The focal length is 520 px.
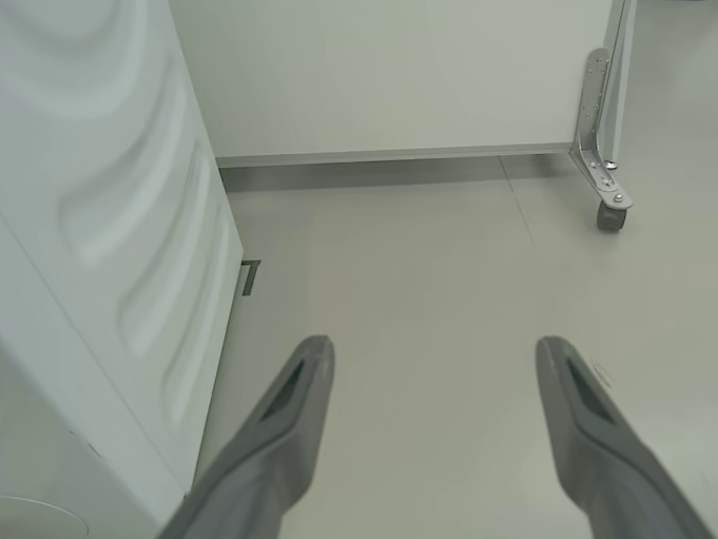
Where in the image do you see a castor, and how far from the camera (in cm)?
(609, 215), 80.0 cm

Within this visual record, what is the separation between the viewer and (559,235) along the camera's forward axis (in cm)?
83.5

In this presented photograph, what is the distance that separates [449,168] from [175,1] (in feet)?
1.732

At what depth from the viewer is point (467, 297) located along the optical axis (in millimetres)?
735

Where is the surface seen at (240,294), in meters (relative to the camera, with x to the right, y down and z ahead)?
(-0.174, 0.038, 0.784)

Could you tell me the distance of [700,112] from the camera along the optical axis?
1.218 meters

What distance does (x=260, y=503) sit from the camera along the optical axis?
69 millimetres

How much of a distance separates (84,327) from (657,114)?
4.344ft

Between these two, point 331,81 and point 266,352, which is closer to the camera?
point 266,352

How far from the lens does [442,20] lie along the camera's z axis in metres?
0.806

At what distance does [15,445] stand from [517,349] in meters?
0.523

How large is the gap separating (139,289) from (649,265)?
2.281 ft

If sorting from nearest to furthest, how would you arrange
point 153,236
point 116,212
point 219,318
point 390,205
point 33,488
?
point 33,488, point 116,212, point 153,236, point 219,318, point 390,205

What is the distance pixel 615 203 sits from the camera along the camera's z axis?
79.3cm

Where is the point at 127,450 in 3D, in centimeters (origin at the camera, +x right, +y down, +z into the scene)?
(-18.1, 14.1, 40.2)

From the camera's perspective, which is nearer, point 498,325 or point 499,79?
point 498,325

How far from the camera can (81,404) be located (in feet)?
1.165

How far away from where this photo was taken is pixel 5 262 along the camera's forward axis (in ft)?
1.009
